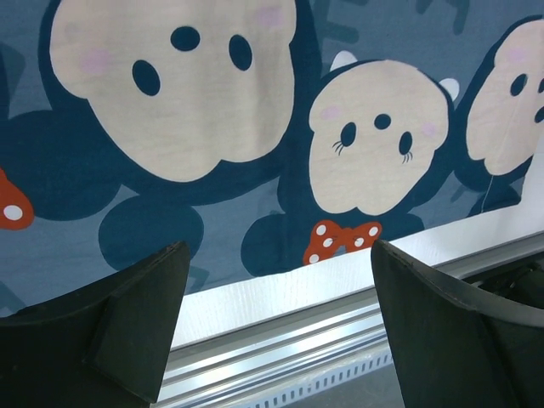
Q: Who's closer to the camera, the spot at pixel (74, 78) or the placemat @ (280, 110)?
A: The spot at pixel (74, 78).
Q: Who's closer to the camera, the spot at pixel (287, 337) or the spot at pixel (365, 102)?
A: The spot at pixel (365, 102).
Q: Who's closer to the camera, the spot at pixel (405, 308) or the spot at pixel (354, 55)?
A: The spot at pixel (405, 308).
